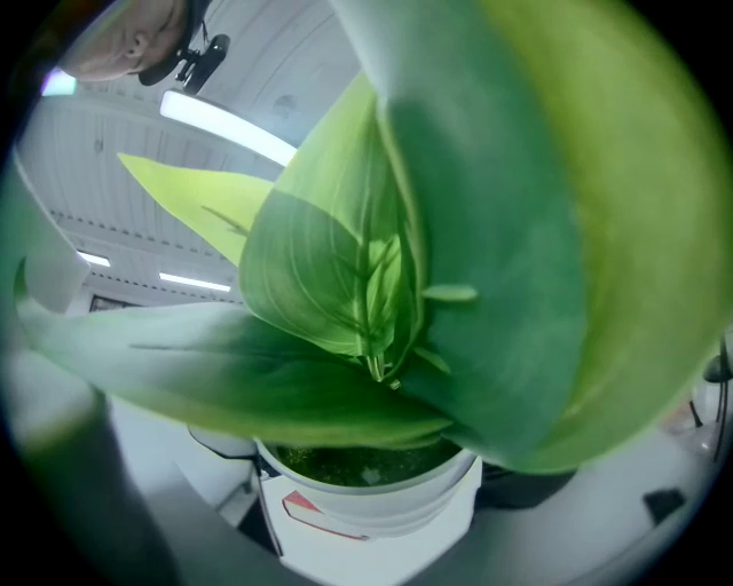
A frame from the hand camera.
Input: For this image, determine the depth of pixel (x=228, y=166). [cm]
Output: 123.5
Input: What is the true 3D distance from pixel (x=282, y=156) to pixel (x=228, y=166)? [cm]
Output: 78.4
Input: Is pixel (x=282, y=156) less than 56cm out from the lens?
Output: nope
